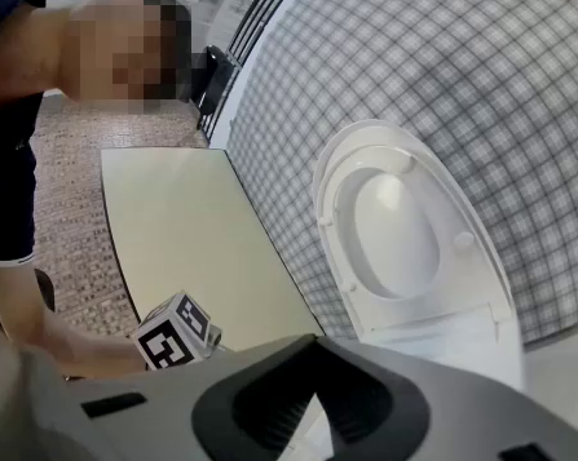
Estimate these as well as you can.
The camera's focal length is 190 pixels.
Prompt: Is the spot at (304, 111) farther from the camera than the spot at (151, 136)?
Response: No.

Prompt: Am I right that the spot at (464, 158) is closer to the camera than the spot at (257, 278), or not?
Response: Yes.

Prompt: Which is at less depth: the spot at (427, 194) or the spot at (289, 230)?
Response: Between the spot at (427, 194) and the spot at (289, 230), the lens is nearest to the spot at (427, 194).

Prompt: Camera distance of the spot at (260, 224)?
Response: The estimated depth of the spot at (260, 224) from the camera is 52.6 inches.

